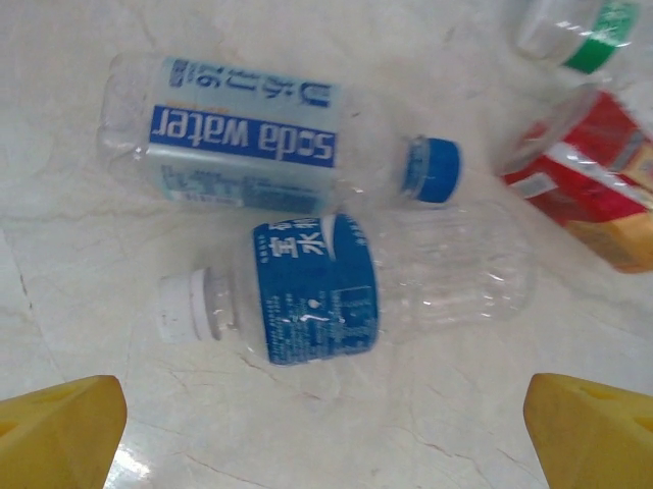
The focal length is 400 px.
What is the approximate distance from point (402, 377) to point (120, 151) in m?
0.175

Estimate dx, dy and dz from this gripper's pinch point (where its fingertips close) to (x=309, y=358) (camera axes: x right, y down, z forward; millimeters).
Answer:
(-5, 11, 70)

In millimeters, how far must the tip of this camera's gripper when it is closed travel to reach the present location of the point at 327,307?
62

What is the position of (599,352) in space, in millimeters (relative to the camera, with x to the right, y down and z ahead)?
(166, 64, 237)

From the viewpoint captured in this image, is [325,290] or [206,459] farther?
[206,459]

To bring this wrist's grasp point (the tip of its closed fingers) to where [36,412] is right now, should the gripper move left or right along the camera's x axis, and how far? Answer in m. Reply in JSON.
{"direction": "left", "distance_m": 0.052}

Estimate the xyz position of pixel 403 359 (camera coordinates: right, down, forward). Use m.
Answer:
(0.045, 0.062, 0.218)

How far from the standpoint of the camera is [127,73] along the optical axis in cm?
16.1

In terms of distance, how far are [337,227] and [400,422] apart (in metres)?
0.118

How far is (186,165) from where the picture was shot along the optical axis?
16.0cm

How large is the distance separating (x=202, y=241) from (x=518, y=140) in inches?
7.78

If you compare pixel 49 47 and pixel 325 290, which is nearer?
pixel 325 290

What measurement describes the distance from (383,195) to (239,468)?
0.152 meters

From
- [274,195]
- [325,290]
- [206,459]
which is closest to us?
[325,290]

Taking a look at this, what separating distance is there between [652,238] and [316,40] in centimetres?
20.8

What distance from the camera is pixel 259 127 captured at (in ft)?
0.540

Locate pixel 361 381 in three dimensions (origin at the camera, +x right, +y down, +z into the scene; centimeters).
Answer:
(2.2, 7.2, 21.3)

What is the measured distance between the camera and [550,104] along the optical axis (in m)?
0.255

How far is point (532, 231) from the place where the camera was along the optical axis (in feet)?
0.789

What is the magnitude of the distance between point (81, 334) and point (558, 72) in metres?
0.315

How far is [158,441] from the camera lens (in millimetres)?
194

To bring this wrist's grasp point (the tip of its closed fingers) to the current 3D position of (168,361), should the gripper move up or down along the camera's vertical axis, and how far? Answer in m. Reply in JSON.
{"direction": "down", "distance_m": 0.023}

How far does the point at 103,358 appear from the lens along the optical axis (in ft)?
0.641

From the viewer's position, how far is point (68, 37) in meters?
0.214

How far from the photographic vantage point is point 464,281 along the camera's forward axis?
181 millimetres

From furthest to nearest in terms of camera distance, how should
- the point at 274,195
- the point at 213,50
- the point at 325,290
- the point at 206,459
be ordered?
the point at 213,50 > the point at 206,459 > the point at 274,195 > the point at 325,290

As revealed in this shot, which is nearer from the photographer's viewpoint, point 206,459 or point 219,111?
point 219,111
